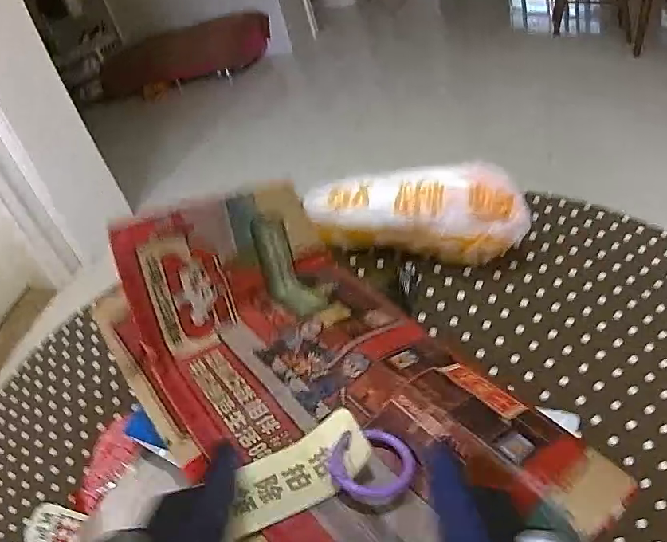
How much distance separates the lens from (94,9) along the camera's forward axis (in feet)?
9.787

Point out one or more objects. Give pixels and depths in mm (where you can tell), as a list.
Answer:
- plastic bag (420, 217): 235 mm
- yellow printed tag (300, 472)
- red cardboard box (332, 377)
- purple ring (379, 472)

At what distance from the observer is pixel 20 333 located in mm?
1504

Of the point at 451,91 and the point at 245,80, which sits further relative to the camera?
the point at 245,80

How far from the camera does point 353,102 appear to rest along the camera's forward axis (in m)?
2.298

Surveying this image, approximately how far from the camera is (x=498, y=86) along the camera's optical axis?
2.169 meters

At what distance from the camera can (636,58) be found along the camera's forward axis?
2262 millimetres

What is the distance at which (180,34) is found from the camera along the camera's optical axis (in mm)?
2936

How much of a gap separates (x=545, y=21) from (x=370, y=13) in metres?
1.354

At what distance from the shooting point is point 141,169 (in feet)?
7.675

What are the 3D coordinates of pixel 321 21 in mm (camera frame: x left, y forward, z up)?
(93, 3601, 2015)

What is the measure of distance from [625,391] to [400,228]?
0.428ft

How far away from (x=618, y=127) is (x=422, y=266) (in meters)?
1.963

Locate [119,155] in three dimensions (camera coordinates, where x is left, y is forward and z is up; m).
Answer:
(1.214, 2.591, 0.693)

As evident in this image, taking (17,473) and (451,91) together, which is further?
(451,91)

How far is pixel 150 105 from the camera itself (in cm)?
308.0

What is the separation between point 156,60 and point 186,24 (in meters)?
0.332
